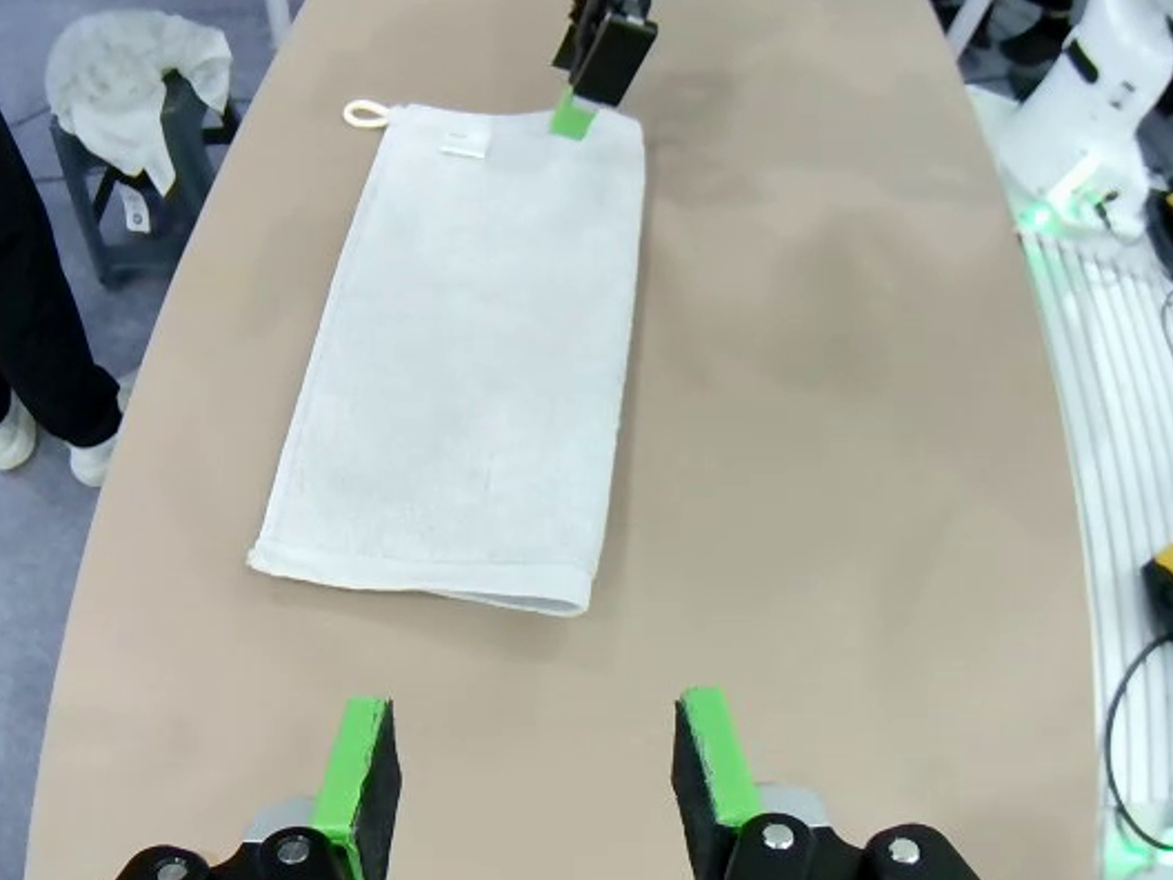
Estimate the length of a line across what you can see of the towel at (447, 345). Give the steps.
Actual size ≈ 17.9 cm
Opposite edges: (321, 328), (625, 370)
Size in the image = √((625 - 321)² + (370 - 328)²) = 307 px
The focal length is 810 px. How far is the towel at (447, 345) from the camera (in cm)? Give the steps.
Depth = focal length · actual size / size in the image = 810 · 17.9 / 307 = 47.2 cm
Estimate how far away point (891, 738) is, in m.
0.392
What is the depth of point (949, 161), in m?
0.555
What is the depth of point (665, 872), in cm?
36.3
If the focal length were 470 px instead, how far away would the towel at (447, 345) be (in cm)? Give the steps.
Depth = focal length · actual size / size in the image = 470 · 17.9 / 307 = 27.4 cm
